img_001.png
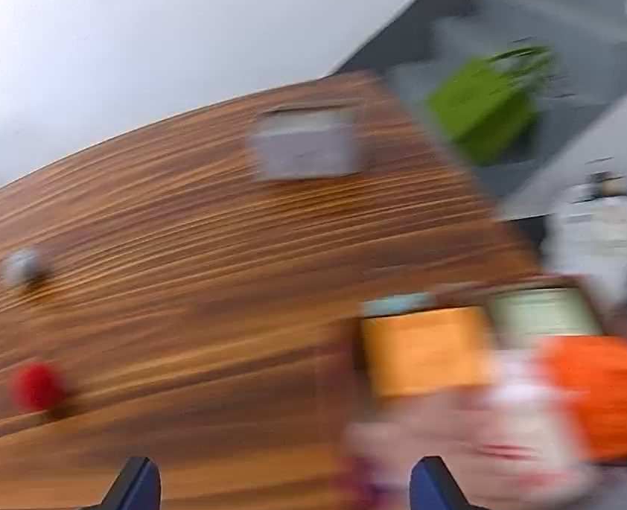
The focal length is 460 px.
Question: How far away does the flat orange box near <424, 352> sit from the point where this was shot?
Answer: 23.9 cm

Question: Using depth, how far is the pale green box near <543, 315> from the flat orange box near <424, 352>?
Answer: 8.4 cm

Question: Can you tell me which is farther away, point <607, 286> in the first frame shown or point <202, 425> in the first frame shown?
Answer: point <607, 286> in the first frame shown

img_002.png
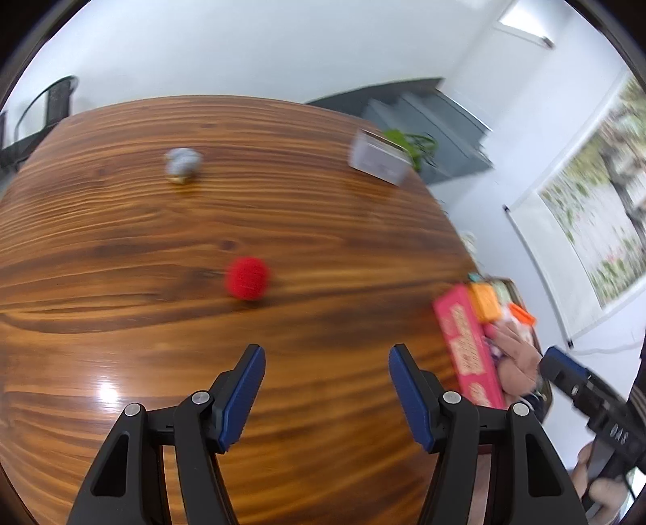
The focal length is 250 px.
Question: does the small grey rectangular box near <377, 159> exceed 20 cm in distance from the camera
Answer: yes

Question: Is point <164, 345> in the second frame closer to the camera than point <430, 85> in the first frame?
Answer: yes

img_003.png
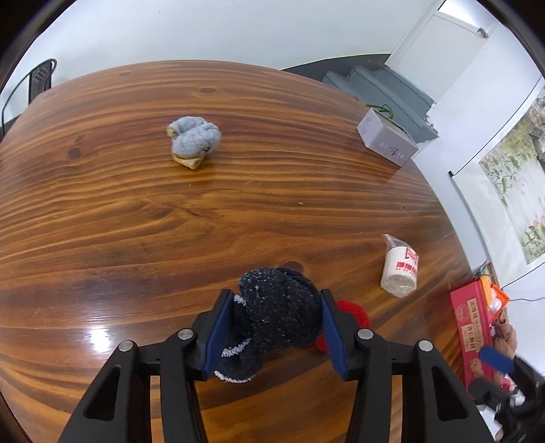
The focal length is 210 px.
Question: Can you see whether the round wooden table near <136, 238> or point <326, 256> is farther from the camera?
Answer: point <326, 256>

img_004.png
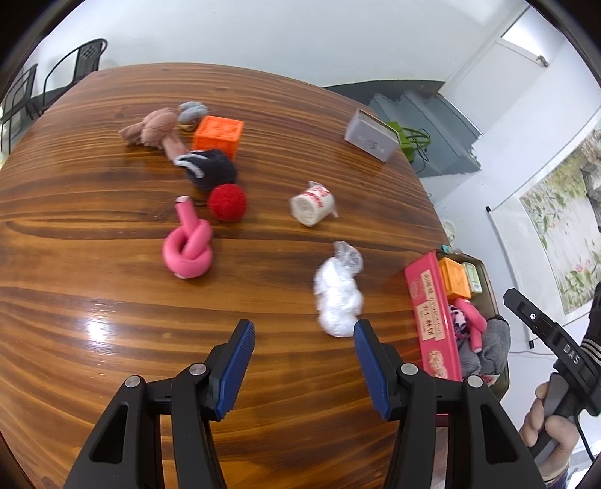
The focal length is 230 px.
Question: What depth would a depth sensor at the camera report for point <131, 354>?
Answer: 14.7 cm

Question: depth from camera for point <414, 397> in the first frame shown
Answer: 21.9 cm

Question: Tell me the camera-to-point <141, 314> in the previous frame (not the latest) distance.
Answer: 11.6 cm

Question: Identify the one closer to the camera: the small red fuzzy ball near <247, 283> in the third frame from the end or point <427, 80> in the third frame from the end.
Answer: the small red fuzzy ball near <247, 283> in the third frame from the end

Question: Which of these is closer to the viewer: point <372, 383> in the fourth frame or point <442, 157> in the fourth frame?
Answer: point <372, 383> in the fourth frame

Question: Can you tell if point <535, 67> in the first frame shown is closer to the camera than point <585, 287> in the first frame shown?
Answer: no

